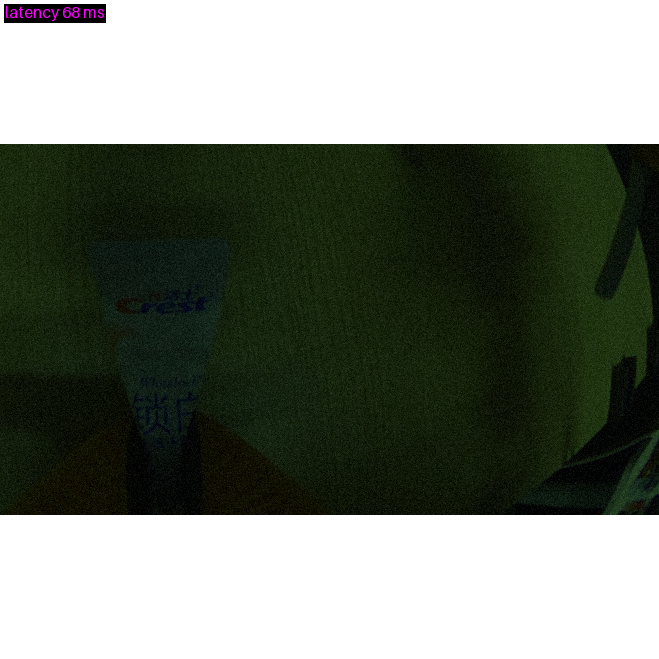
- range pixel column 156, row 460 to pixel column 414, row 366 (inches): 5.5
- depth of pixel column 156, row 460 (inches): 4.3
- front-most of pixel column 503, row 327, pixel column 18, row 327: pixel column 18, row 327
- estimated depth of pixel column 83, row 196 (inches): 5.2
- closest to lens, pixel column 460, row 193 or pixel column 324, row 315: pixel column 324, row 315
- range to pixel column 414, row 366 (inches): 8.3
